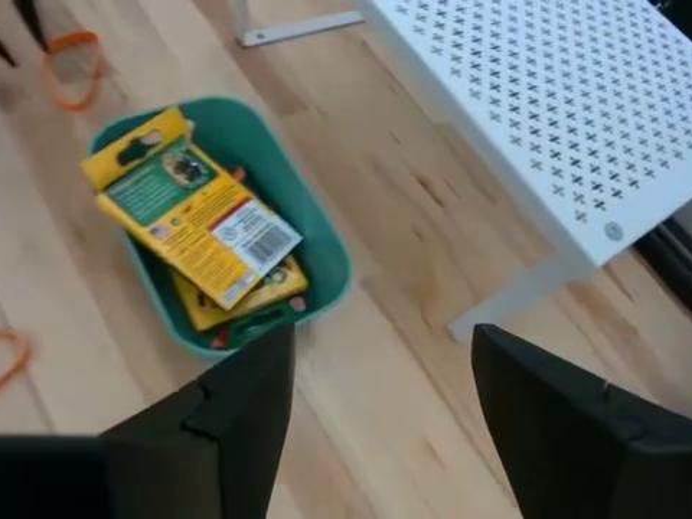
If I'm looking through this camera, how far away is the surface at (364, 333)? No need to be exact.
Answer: About 31 cm from the camera.
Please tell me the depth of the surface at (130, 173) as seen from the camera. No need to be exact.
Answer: I'd say 27 cm.
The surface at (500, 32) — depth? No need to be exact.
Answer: I'd estimate 27 cm.
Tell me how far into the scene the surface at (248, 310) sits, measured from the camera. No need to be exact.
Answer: 28 cm.
